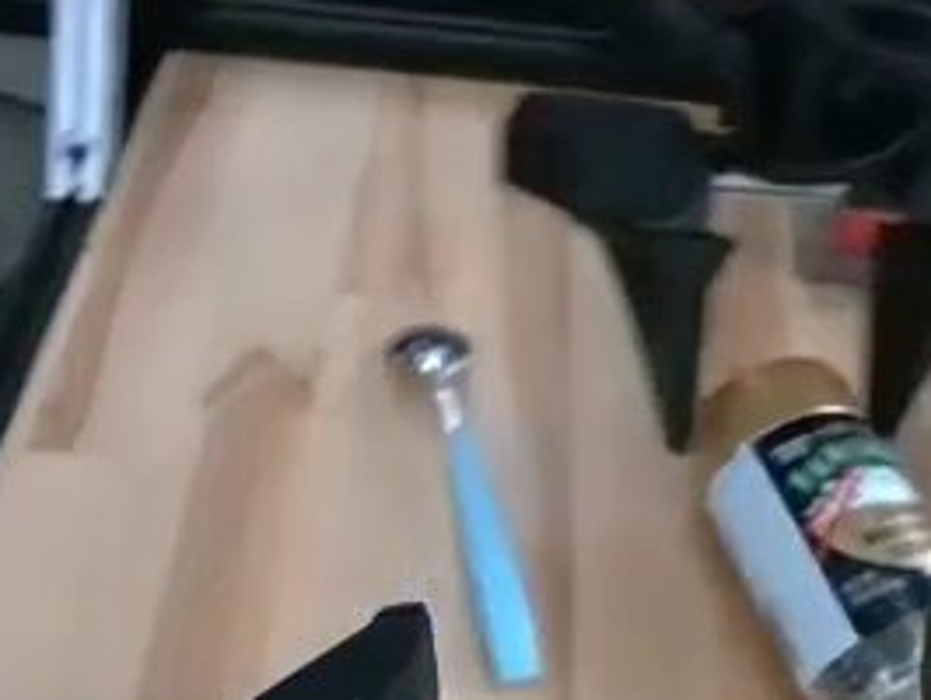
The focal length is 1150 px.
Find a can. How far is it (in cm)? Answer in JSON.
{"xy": [841, 561], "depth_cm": 30.6}
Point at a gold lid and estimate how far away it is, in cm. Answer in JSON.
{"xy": [782, 390], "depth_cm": 34.7}
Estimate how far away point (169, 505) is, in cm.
36.1
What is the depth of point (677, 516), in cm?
38.5
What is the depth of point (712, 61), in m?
0.53
